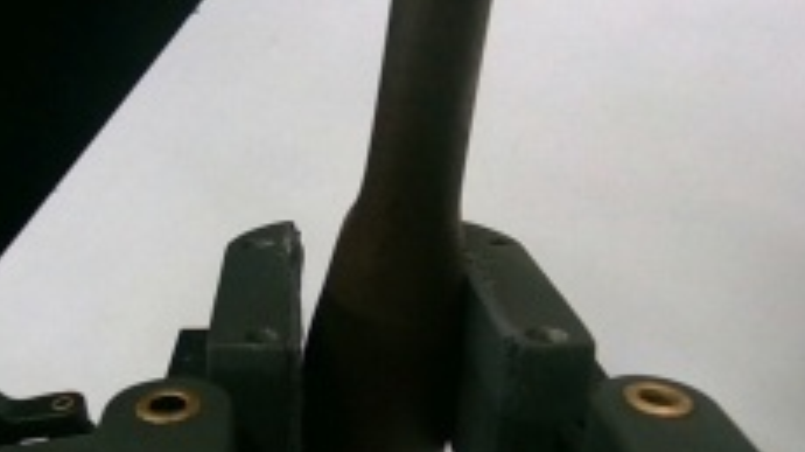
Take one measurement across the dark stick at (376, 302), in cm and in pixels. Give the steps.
Physical size ≈ 1.6 cm
Endpoints: (323, 297), (455, 311)
Size in pixels = √((455 - 323)² + (311 - 297)²) = 133 px
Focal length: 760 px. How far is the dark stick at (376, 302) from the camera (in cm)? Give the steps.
Depth = focal length × physical size / size in pixels = 760 × 1.6 / 133 = 9.1 cm
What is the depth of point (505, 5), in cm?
29.5
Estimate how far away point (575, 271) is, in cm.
22.6
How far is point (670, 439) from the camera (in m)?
0.067
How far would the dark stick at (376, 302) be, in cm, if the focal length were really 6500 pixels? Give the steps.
Depth = focal length × physical size / size in pixels = 6500 × 1.6 / 133 = 78.2 cm
